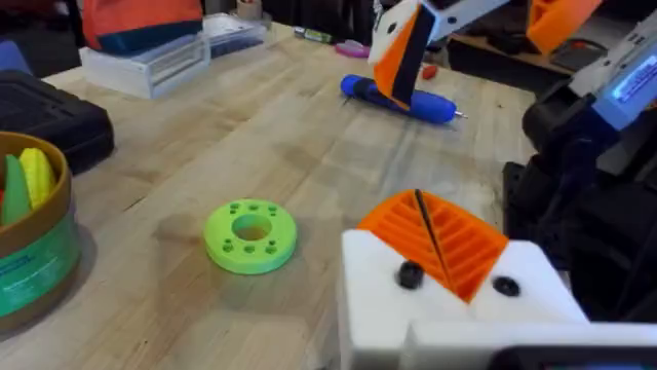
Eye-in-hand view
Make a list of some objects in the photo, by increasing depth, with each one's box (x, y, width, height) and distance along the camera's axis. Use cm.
brown bucket: [0, 132, 80, 199]; 24.9 cm
yellow toy corn: [20, 148, 35, 61]; 27.7 cm
green round plastic disc: [204, 198, 93, 76]; 37.3 cm
black plastic case: [0, 71, 114, 103]; 40.0 cm
orange and teal bag: [83, 0, 119, 54]; 52.9 cm
blue electric screwdriver: [341, 75, 126, 49]; 63.2 cm

